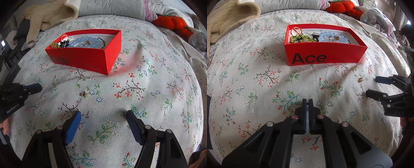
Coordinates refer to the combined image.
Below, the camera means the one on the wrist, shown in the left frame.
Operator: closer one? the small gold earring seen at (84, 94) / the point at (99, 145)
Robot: The point at (99, 145).
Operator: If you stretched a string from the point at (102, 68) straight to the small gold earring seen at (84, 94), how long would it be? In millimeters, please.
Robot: 55mm.
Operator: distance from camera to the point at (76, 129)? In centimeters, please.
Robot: 8.9cm.
